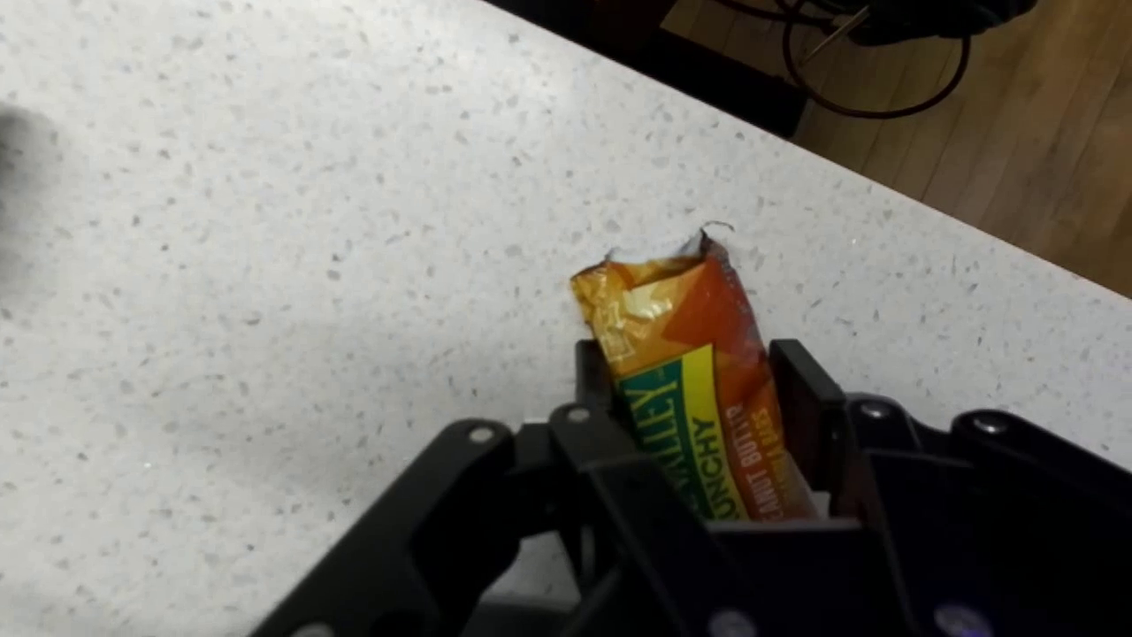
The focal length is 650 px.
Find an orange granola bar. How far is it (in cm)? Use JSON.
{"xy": [689, 372], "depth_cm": 15.2}
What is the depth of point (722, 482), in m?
0.154
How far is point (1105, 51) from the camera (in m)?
1.118
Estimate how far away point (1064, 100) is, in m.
1.117
